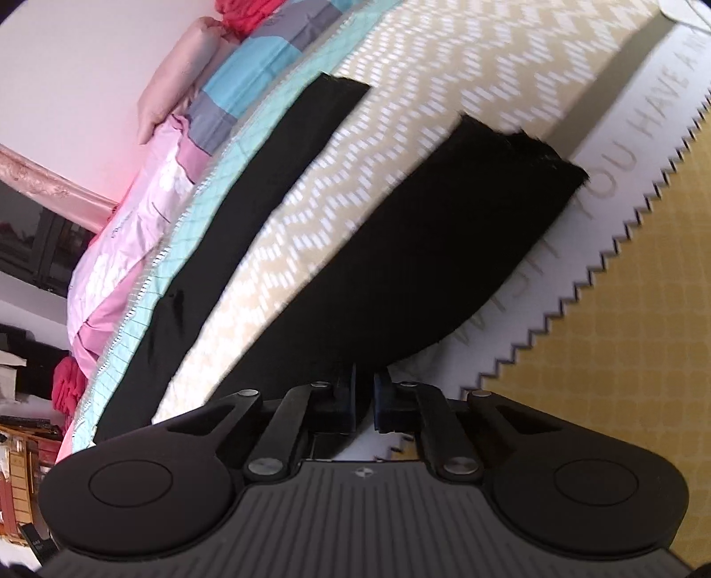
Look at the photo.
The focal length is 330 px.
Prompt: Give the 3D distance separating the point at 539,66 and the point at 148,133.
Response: 50.3 inches.

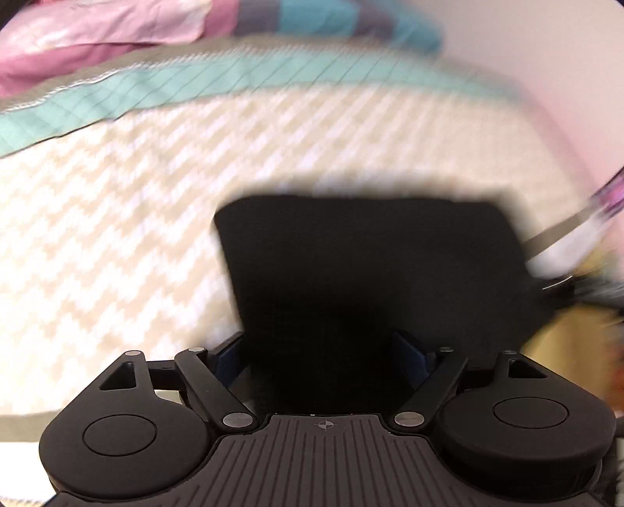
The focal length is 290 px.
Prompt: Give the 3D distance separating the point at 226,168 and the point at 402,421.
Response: 9.1 inches.

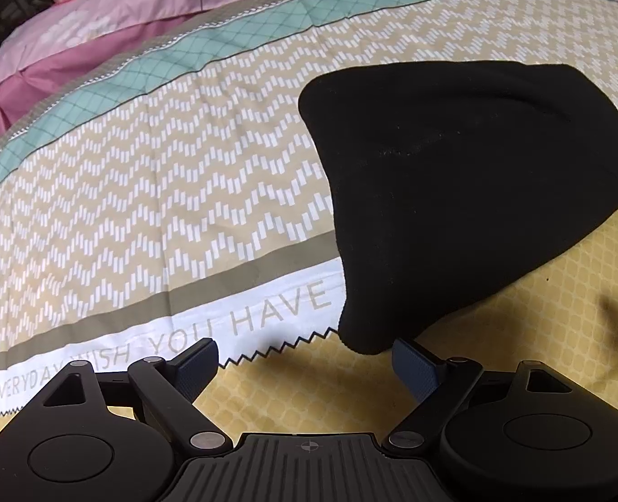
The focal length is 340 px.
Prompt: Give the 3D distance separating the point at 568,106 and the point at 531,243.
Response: 5.3 inches.

